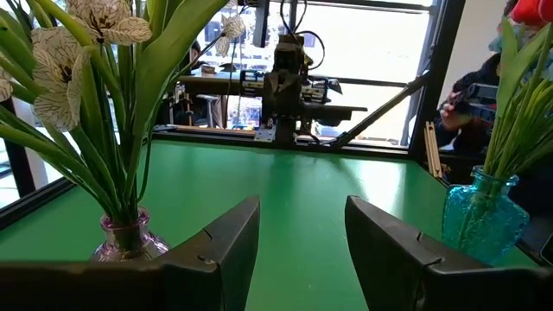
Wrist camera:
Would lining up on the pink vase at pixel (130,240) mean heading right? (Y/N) N
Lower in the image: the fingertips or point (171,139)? The fingertips
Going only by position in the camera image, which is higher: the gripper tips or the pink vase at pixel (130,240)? The gripper tips
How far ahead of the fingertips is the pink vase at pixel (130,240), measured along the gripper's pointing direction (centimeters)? Roughly 5.3 cm
